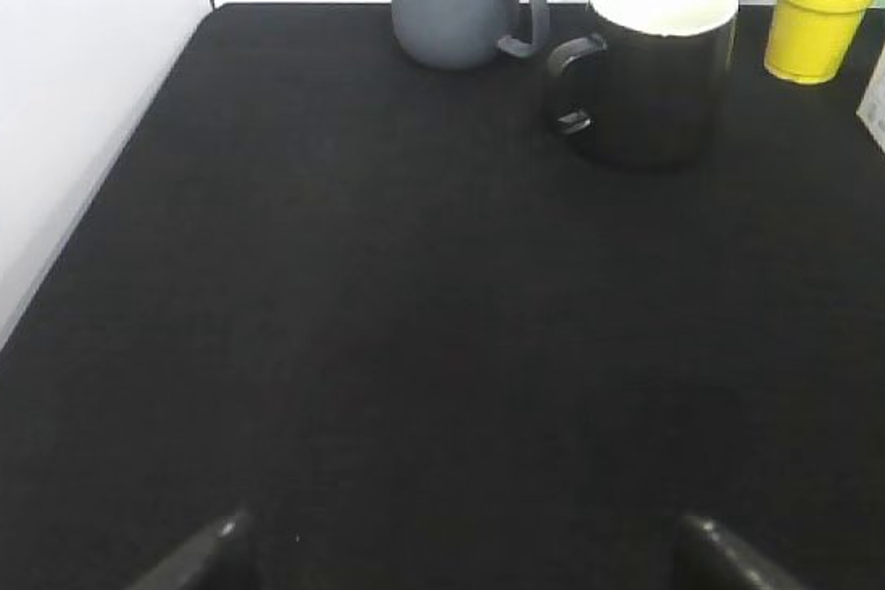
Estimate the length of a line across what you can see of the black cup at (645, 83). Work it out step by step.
Physical span ≈ 9.7 cm
Edge pixels: (547, 83), (724, 83)
Apparent span = 724 − 547 = 177 px
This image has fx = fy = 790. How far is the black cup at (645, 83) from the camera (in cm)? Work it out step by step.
Depth = focal length × physical span ÷ apparent span = 790 × 9.7 ÷ 177 = 43.3 cm
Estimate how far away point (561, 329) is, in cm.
38.3
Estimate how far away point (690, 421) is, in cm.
34.5
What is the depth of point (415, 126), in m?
0.506
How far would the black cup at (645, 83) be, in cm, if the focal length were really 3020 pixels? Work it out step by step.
Depth = focal length × physical span ÷ apparent span = 3020 × 9.7 ÷ 177 = 165.5 cm
